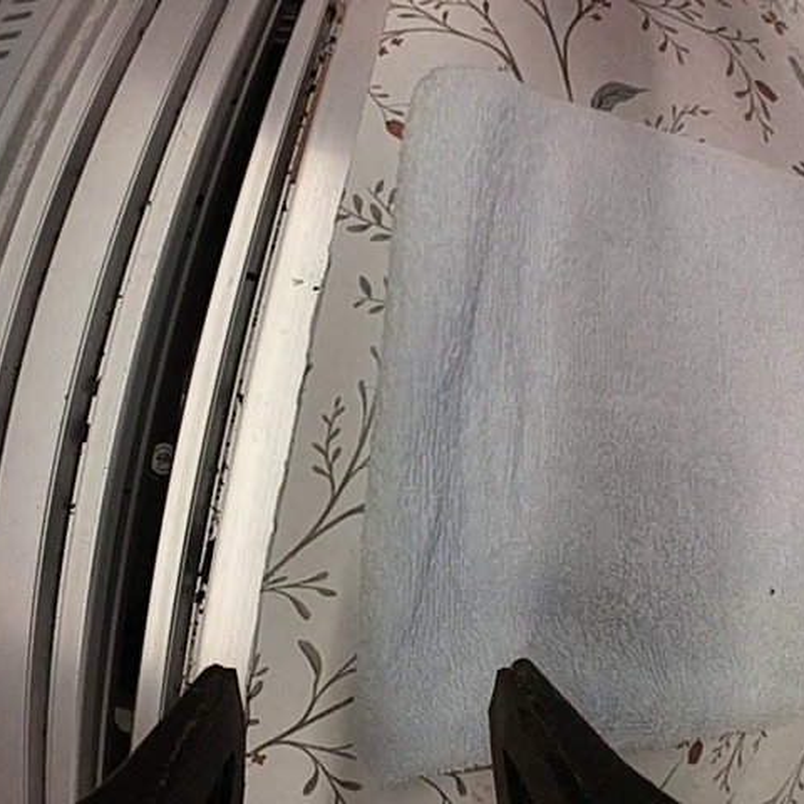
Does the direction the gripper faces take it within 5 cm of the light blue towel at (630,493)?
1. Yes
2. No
2
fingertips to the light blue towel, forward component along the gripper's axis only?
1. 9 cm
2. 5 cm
2
